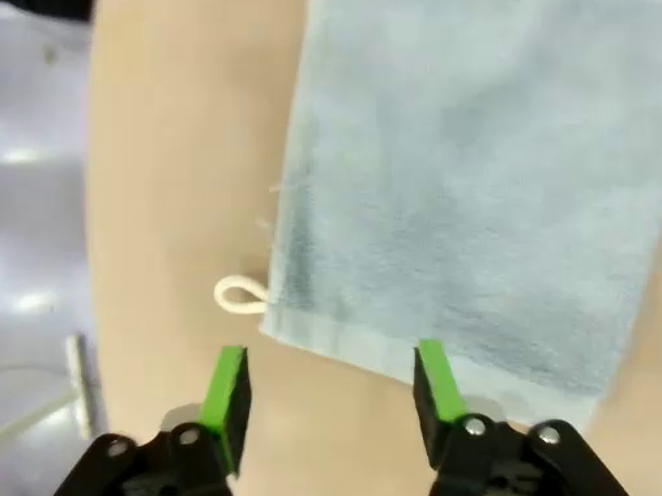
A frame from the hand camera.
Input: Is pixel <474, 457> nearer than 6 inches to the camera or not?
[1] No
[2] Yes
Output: 2
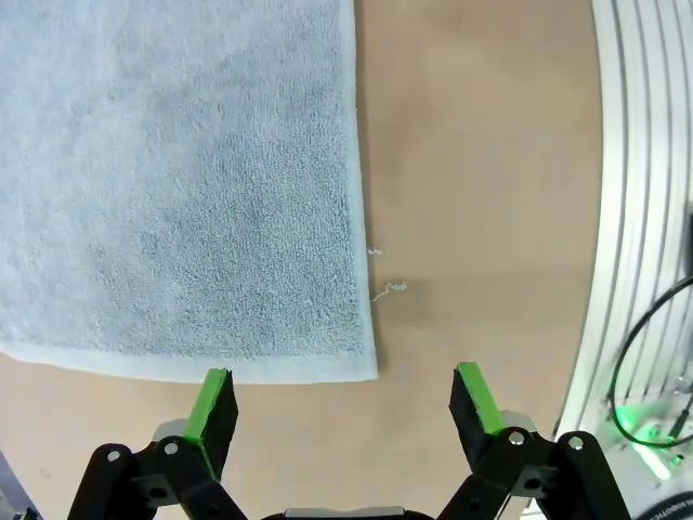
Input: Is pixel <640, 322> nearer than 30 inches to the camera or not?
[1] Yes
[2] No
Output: 1
